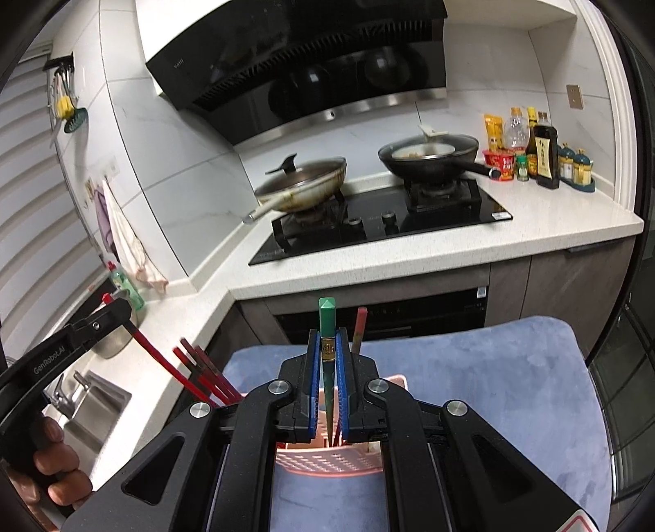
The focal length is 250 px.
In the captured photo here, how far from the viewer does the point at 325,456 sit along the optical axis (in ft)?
0.65

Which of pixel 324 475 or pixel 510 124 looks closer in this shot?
pixel 324 475

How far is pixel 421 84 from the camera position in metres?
0.67

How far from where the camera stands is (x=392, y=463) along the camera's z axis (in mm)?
47

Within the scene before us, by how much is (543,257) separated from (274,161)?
3.482 ft

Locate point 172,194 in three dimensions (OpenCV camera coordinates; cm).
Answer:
(-48.8, -25.3, 65.1)

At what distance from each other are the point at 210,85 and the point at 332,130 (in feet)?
1.69

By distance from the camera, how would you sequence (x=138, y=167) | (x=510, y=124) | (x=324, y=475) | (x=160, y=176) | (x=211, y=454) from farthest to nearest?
(x=510, y=124) → (x=160, y=176) → (x=138, y=167) → (x=324, y=475) → (x=211, y=454)

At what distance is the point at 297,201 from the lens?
710 mm

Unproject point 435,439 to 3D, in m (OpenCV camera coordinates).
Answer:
(0.033, 0.052, 0.063)

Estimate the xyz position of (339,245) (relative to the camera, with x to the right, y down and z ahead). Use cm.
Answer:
(2.6, -7.8, 66.4)

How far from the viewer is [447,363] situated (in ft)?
1.16

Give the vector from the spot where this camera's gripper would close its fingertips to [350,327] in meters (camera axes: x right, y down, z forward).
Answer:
(0.057, 0.109, 0.563)

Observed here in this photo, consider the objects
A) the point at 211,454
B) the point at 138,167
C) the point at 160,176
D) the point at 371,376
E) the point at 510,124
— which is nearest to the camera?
the point at 211,454

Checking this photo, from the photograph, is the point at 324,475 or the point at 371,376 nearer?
the point at 371,376

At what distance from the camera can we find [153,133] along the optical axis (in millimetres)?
558

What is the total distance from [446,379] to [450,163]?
1.679 ft

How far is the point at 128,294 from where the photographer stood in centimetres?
63.5

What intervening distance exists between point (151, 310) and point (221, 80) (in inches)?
31.87

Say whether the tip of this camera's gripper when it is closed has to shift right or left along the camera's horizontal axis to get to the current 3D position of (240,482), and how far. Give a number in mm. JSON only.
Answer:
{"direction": "left", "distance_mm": 21}

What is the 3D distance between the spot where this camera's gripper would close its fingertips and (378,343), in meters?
0.33

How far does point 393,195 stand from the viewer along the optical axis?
85.9 centimetres

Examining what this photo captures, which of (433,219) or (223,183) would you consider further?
(223,183)

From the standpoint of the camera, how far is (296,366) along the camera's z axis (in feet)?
0.31

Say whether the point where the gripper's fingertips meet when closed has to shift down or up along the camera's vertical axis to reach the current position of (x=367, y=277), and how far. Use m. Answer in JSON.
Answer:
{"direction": "up", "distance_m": 0.032}

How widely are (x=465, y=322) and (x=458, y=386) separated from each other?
357 millimetres

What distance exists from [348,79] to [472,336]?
0.85 metres
